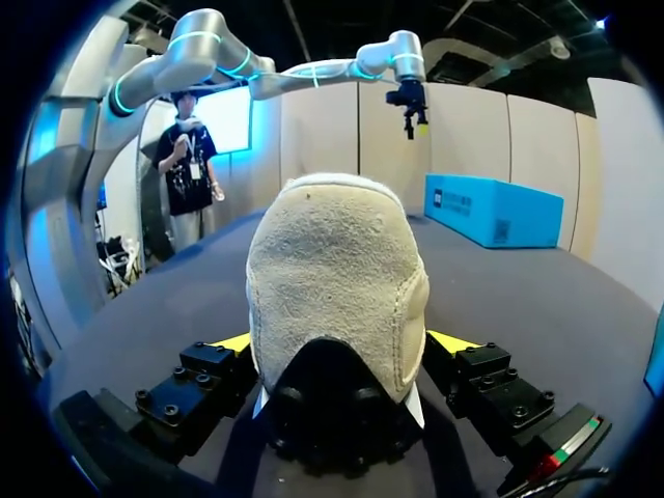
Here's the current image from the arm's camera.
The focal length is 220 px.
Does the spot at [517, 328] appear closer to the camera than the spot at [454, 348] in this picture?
no
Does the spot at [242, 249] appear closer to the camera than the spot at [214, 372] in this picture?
no
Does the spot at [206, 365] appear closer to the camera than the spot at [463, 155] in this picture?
yes
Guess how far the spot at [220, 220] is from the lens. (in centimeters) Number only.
182.1
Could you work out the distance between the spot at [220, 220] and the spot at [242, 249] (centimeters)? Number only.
178.7
